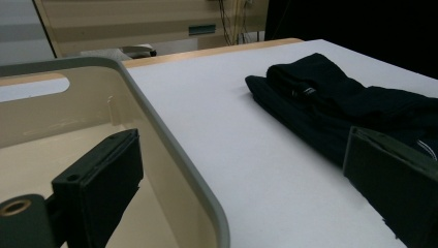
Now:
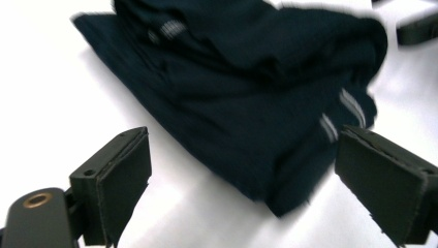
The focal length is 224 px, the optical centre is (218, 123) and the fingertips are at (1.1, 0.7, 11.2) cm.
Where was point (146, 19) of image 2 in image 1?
[293, 84]
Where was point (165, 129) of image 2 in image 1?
[304, 141]
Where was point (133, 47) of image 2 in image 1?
[282, 97]
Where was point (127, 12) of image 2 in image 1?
[278, 77]
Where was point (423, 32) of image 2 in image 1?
out of view
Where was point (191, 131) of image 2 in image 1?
[332, 142]
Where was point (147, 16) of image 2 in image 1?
[293, 82]
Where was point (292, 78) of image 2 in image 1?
[386, 126]
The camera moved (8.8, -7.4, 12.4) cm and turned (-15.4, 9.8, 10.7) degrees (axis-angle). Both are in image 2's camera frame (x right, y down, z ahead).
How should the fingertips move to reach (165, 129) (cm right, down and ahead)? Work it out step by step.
Same point in image 1: (304, 141)
Lens distortion: small
Without the rotation = (304, 141) rotated by (15.4, -9.8, -10.7) degrees = (260, 69)
Parallax in x = 260 - 165 = 95 px
Pixels from centre = 260 - 218 = 42 px
Depth = (focal length × move right - pixels from centre × move ahead) / parallax = (224 × 8.8 - 42 × 12.4) / 95 = (1971.2 - 520.8) / 95 = 1450.4 / 95 = 15.3 cm
Right of the camera = (x - centre x) × depth / focal length = (165 - 218) × 15.3 / 224 = -3.6 cm
Down from the camera = (y - centre y) × depth / focal length = (129 - 123) × 15.3 / 224 = 0.4 cm
Offset = (right, down, depth) - fingertips = (-3.6, 0.4, 15.3) - (1.1, 0.7, 11.2) = (-4.7, -0.3, 4.1) cm
If I closed now, would that point be between the fingertips? no
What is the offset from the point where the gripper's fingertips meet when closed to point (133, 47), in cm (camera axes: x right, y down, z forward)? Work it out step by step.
Same point in image 1: (282, 97)
Lens distortion: small
Without the rotation = (282, 97) rotated by (15.4, -9.8, -10.7) degrees = (233, 26)
Parallax in x = 233 - 133 = 100 px
Pixels from centre = 233 - 218 = 15 px
Depth = (focal length × move right - pixels from centre × move ahead) / parallax = (224 × 8.8 - 15 × 12.4) / 100 = (1971.2 - 186) / 100 = 1785.2 / 100 = 17.9 cm
Right of the camera = (x - centre x) × depth / focal length = (133 - 218) × 17.9 / 224 = -6.8 cm
Down from the camera = (y - centre y) × depth / focal length = (47 - 123) × 17.9 / 224 = -6.1 cm
Offset = (right, down, depth) - fingertips = (-6.8, -6.1, 17.9) - (1.1, 0.7, 11.2) = (-7.9, -6.8, 6.7) cm
If I closed now, would that point be between the fingertips? no
